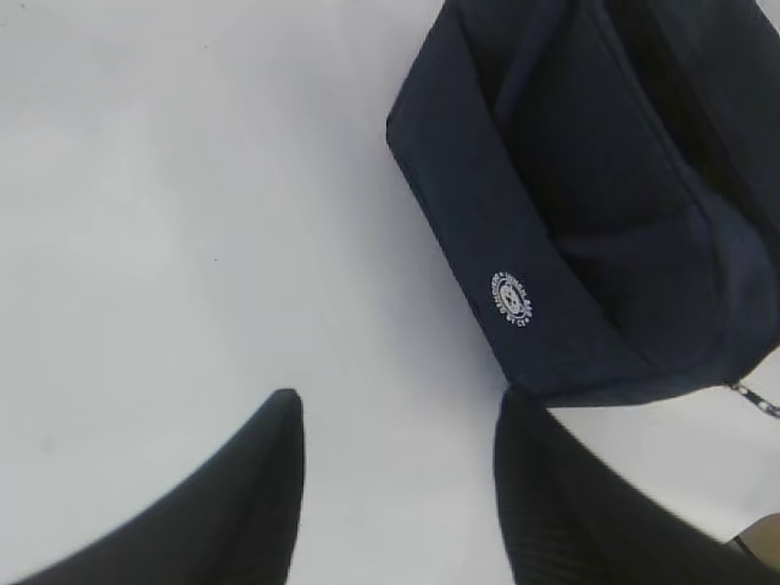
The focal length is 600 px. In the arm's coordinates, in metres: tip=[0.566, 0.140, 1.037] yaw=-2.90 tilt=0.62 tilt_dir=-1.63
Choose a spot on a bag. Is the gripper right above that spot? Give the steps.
Bag: at (585, 207)
Going straight down, the gripper lands at: (305, 413)
Gap right in the image: about 0.105 m
Gap up in the image: about 0.089 m
Image right, in the arm's axes = (cos(yaw), sin(yaw)) = (cos(-2.90), sin(-2.90)) = (-0.971, -0.239)
Image up, in the arm's axes = (-sin(yaw), cos(yaw)) = (0.239, -0.971)
Move = gap right * image right + gap up * image up = 0.105 * (-0.971, -0.239) + 0.089 * (0.239, -0.971) = (-0.081, -0.112) m
New position = tip + move = (0.566, 0.140) + (-0.081, -0.112) = (0.485, 0.028) m
Length of the move = sqrt((-0.081)^2 + (-0.112)^2) = 0.138 m
Lined up (within 0.02 m)? 0.138 >= 0.02, so no
